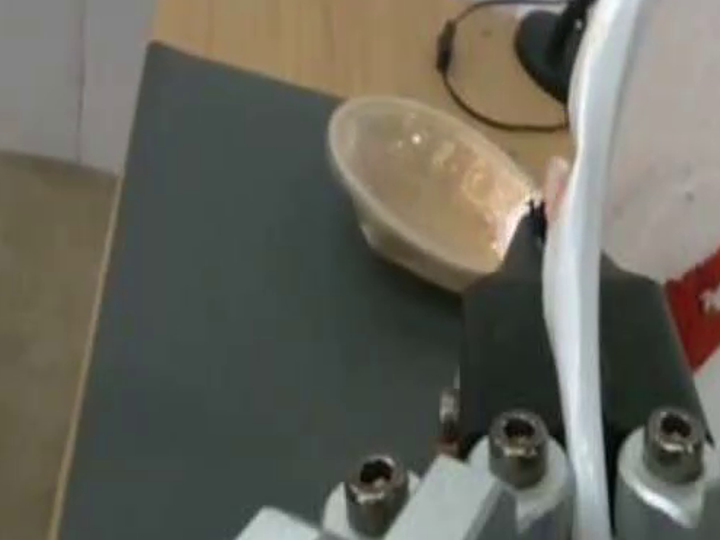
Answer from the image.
How far is the point at (x=296, y=360) beyond the point at (x=636, y=368) as seen from the camera? A rough figure will do.
~45 cm

How far is the point at (x=42, y=99) beyond the point at (x=47, y=454) as seen from the camera? A rough figure will do.
~29 cm

How far is the point at (x=410, y=8) beyond the point at (x=693, y=80) as seen from the camera? A rough figure will do.
~70 cm

Depth reading at the point at (x=463, y=207)? A rough figure will do.
~65 cm

